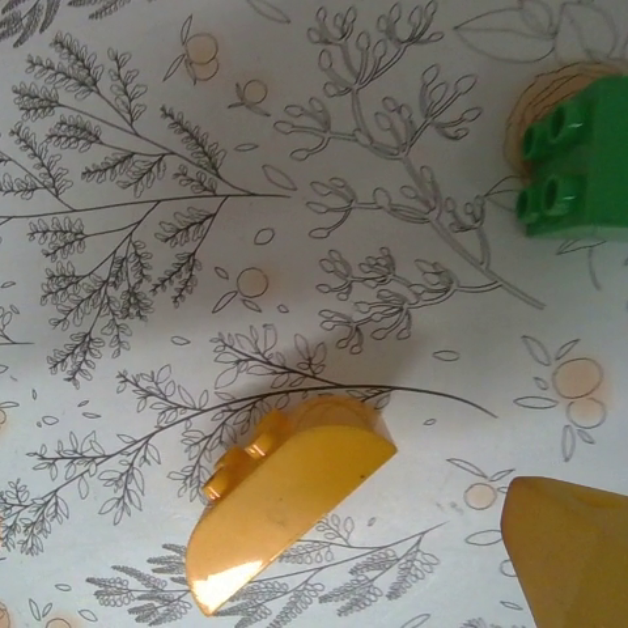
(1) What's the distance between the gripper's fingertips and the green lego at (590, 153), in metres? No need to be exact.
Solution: 0.10 m
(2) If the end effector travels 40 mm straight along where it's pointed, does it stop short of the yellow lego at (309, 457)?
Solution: no
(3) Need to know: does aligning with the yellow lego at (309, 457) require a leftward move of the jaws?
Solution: no
